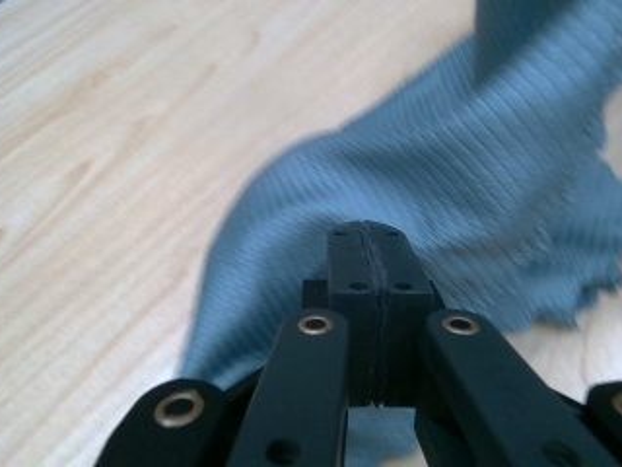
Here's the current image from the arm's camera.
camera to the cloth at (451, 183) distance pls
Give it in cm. 9.7 cm
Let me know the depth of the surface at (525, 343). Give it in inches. 4.3 in
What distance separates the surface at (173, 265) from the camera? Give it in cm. 17.0 cm
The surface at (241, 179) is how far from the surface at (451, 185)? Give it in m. 0.110 m
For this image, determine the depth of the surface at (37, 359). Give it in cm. 16.2 cm
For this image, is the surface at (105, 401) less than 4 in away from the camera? No
